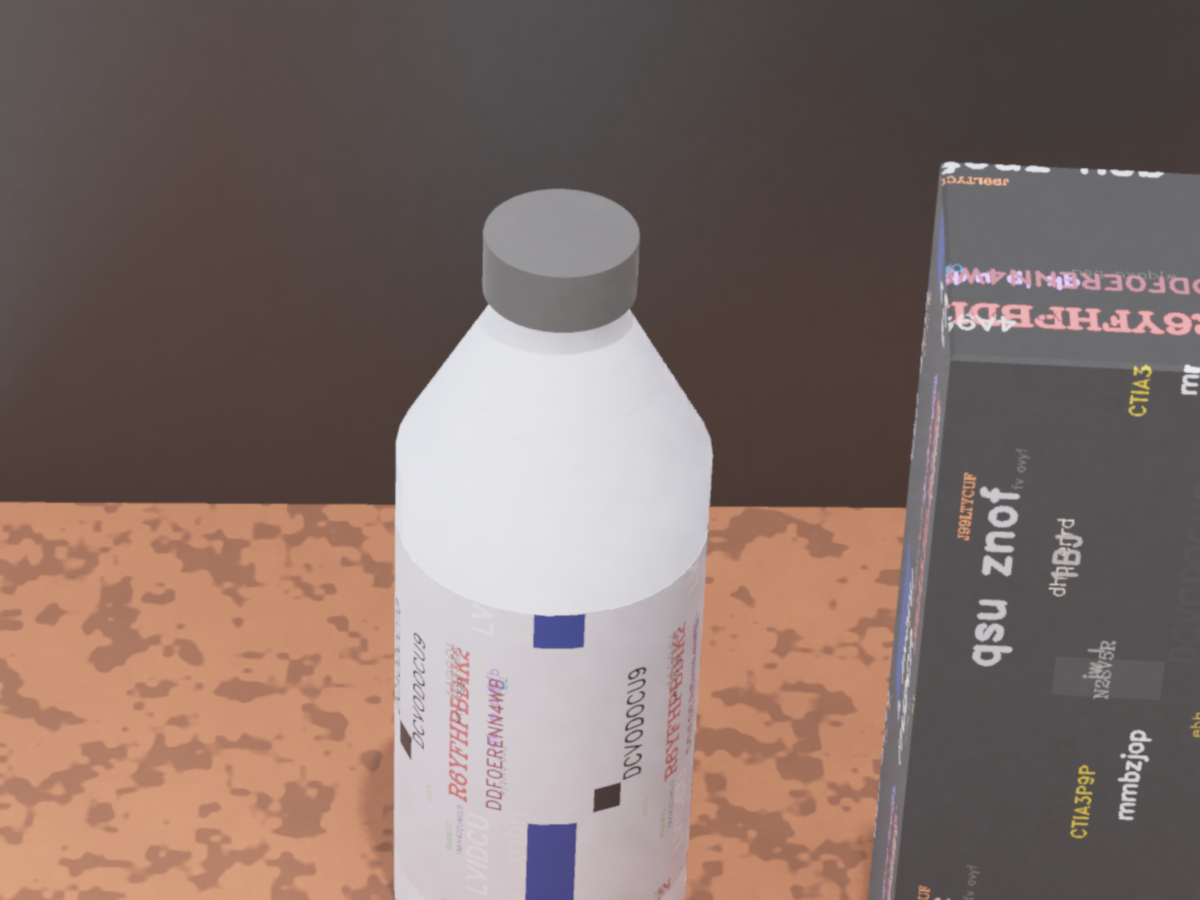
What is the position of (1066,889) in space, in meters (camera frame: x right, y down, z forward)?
(0.088, 0.083, 0.789)

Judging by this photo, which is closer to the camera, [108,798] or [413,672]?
[413,672]

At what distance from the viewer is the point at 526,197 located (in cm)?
81.2

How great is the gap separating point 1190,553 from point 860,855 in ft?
0.649

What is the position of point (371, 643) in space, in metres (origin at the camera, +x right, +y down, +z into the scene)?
(-0.053, 0.045, 0.970)

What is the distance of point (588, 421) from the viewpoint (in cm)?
80.6

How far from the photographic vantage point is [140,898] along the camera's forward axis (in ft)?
2.951

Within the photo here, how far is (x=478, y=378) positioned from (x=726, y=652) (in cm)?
17.9

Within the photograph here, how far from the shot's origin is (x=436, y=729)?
850 millimetres

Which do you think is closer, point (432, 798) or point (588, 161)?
point (432, 798)

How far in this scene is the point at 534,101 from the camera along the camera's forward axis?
942 millimetres

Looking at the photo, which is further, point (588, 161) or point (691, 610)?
point (588, 161)

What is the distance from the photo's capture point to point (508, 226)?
0.804 m

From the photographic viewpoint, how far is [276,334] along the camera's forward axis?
0.979 m

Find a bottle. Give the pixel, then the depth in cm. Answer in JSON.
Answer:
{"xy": [549, 582], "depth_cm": 81.5}

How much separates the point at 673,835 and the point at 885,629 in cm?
12.2

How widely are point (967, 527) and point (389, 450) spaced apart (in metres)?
0.288

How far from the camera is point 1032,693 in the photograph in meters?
0.760
